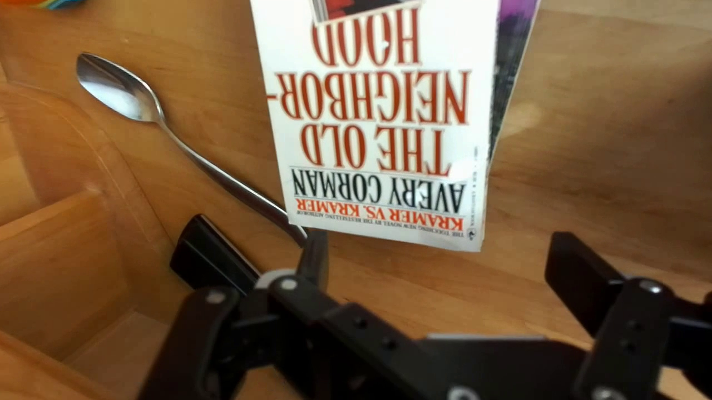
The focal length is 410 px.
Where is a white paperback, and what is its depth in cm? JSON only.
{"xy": [379, 64], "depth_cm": 17.4}
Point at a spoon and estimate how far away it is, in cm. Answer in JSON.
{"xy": [117, 88], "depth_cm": 29.3}
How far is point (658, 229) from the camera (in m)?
0.206
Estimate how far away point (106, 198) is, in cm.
35.6
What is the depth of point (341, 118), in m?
0.192
